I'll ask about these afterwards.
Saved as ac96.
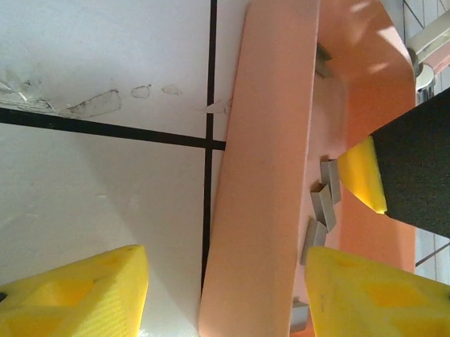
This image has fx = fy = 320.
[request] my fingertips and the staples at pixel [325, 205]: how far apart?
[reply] roughly 4.3 inches
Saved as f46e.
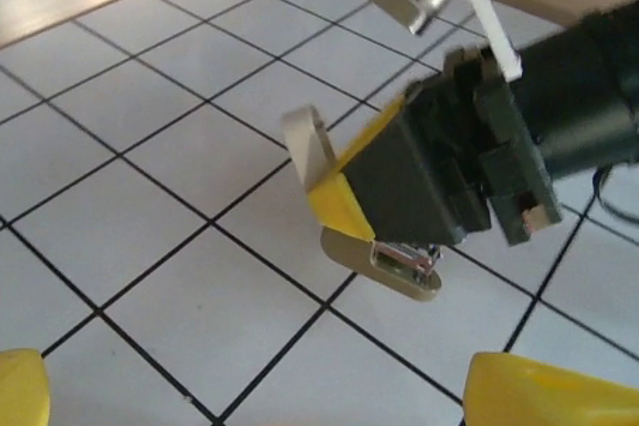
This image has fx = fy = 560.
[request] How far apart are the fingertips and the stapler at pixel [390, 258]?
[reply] roughly 7.3 inches
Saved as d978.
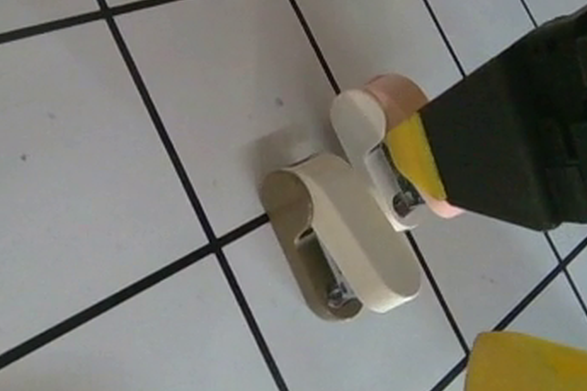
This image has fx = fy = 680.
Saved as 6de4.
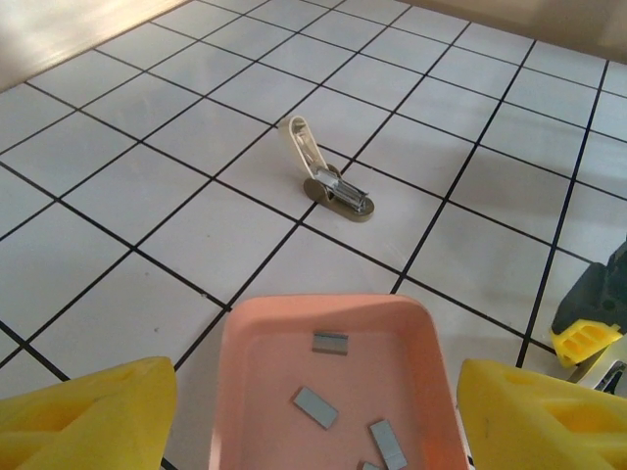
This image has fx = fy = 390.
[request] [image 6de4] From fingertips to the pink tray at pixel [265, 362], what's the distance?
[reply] roughly 7.2 inches
